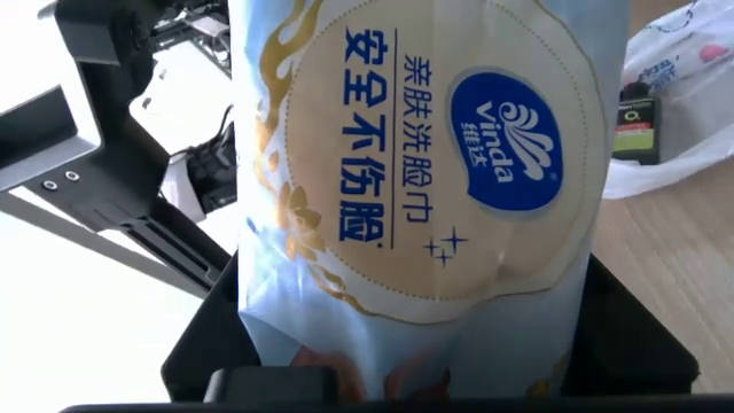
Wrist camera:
In the comparison between the spot at <606, 242> and the spot at <678, 303>, the closer to the camera is the spot at <678, 303>.
Seen from the camera, the spot at <716, 223> lies at a depth of 42 cm.
Of the spot at <679, 168> and the spot at <625, 191>, the one farther from the camera is the spot at <625, 191>.
The direct distance between the spot at <679, 168> and the spot at <715, 86> works out to 23 cm.
The depth of the spot at <624, 274> is 45 cm.
The estimated distance from the spot at <678, 303> to the spot at <624, 274> is 6 cm.
